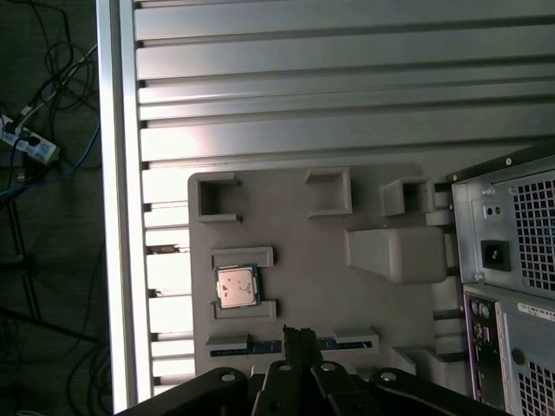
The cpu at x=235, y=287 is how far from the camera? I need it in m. 0.30
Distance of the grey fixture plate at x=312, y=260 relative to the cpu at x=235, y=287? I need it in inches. 3
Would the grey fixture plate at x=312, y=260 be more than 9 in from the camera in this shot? yep
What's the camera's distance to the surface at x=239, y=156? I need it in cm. 32
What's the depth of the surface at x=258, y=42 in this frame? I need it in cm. 33
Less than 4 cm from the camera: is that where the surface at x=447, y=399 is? nope
